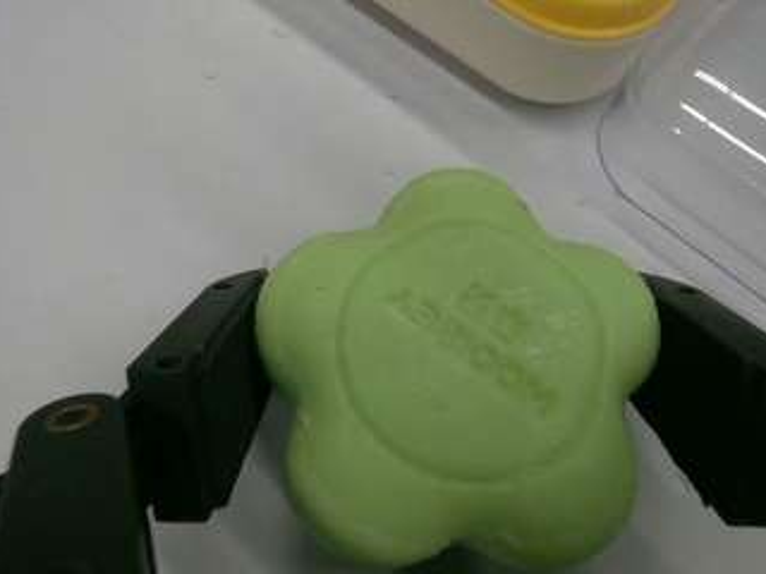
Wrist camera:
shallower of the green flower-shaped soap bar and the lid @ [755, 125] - the green flower-shaped soap bar
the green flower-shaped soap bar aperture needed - 2.0 in
